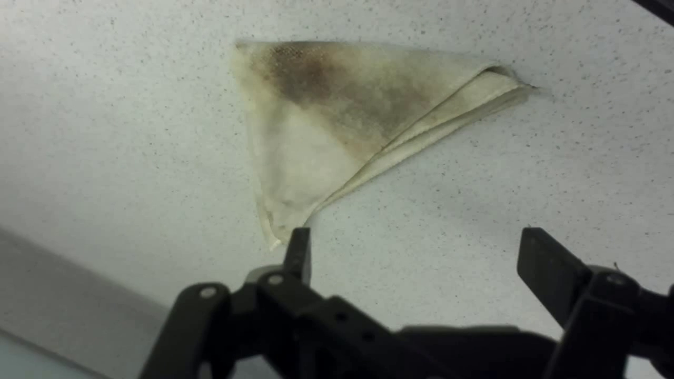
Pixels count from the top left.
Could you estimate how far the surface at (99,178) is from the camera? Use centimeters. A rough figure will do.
About 43cm from the camera.

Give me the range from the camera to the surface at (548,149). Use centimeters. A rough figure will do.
Approximately 28cm.

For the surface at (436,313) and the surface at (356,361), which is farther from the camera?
Farther: the surface at (436,313)

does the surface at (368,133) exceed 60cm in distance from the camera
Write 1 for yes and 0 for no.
0

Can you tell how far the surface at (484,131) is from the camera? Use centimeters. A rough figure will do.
Roughly 28cm from the viewpoint.

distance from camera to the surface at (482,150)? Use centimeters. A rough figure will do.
29cm or so.

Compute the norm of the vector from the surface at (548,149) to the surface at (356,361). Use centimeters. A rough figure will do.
26cm

